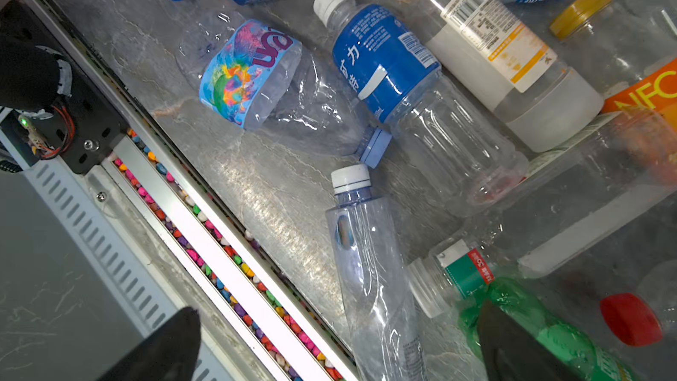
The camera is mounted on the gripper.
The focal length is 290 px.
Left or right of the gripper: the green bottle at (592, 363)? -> right
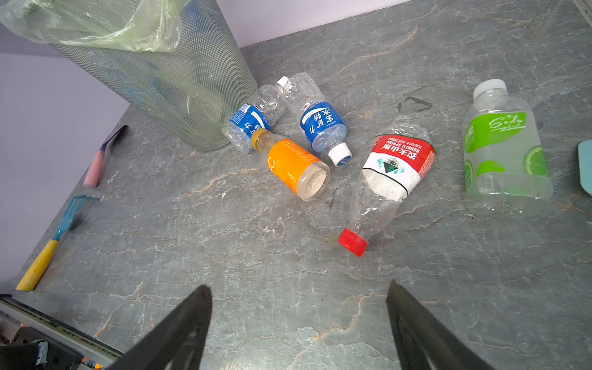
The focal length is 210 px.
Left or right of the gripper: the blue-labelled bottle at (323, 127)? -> right
